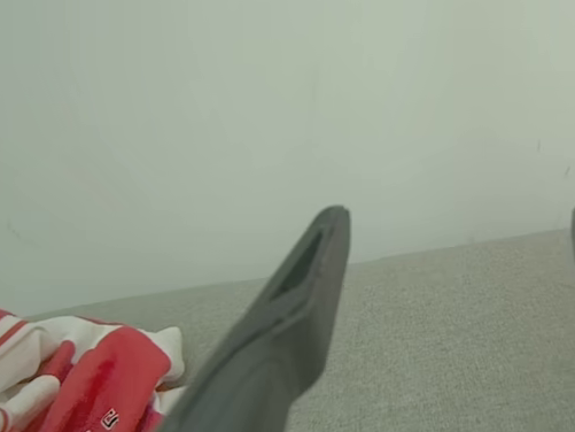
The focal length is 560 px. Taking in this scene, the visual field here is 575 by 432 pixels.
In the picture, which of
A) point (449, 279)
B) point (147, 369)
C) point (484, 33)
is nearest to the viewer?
point (147, 369)

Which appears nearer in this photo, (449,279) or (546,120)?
(449,279)

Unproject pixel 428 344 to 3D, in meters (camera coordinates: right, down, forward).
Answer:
(0.088, 0.082, 0.344)

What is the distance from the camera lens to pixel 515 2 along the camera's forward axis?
0.529 meters

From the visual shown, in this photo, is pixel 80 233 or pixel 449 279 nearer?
pixel 449 279

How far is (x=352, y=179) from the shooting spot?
620 mm

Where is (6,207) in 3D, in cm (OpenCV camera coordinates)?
(-28.0, -0.9, 67.0)

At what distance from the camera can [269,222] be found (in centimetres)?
64.9

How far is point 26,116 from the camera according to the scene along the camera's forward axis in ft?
2.072

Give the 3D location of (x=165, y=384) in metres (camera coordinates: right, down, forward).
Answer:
(-0.067, 0.097, 0.352)

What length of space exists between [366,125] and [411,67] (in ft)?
0.258

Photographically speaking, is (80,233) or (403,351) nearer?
(403,351)

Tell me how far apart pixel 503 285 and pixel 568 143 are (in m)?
0.283

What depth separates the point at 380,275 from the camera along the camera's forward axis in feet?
1.465

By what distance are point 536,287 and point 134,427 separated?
263 mm

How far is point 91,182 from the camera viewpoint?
2.134 ft

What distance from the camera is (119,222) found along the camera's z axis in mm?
665

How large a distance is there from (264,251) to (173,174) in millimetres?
126

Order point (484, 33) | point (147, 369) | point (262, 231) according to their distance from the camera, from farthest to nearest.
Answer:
point (262, 231) → point (484, 33) → point (147, 369)

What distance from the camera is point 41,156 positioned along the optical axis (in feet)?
2.118

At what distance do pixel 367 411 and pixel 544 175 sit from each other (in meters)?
0.412

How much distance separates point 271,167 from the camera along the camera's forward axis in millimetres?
624

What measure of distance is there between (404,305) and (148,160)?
350 mm
